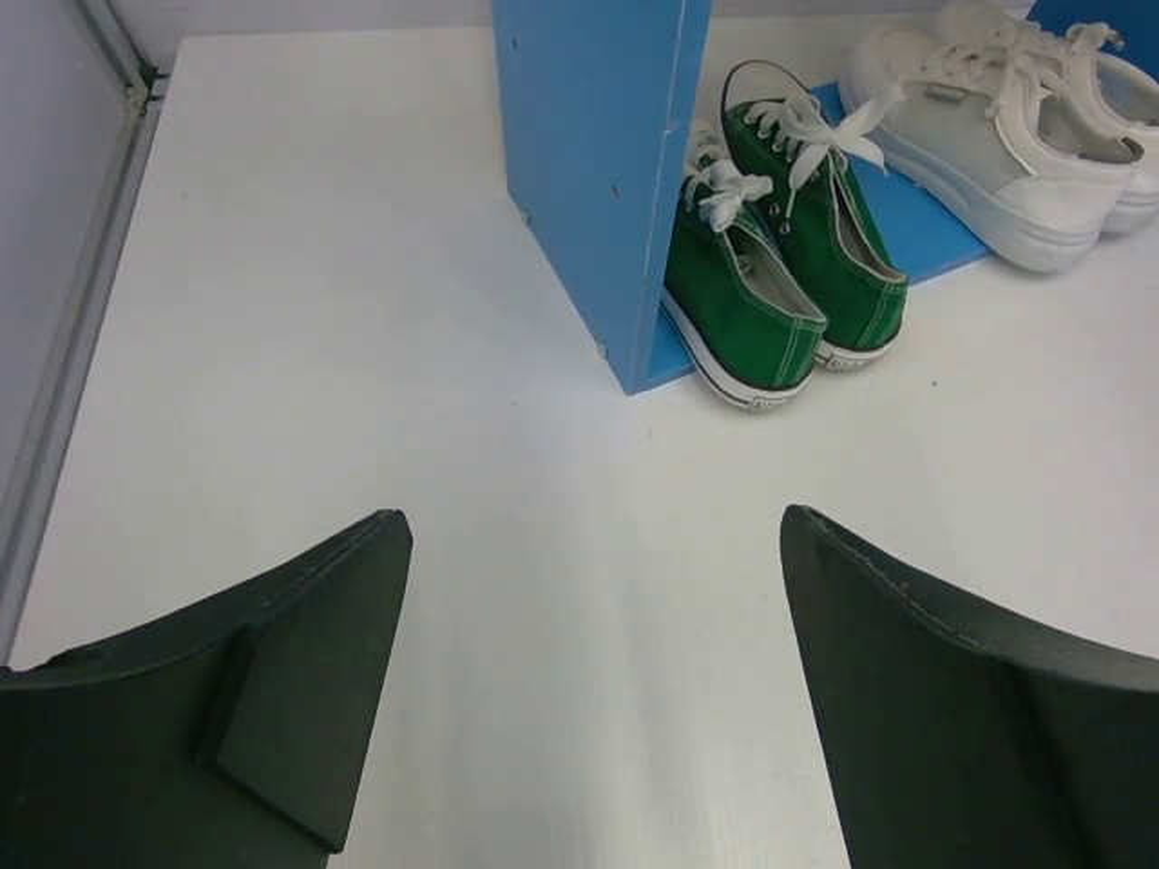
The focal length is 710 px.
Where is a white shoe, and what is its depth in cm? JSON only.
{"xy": [980, 131], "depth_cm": 47.2}
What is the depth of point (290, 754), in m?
0.09
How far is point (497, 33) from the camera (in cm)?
42.0
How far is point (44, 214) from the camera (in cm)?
48.7
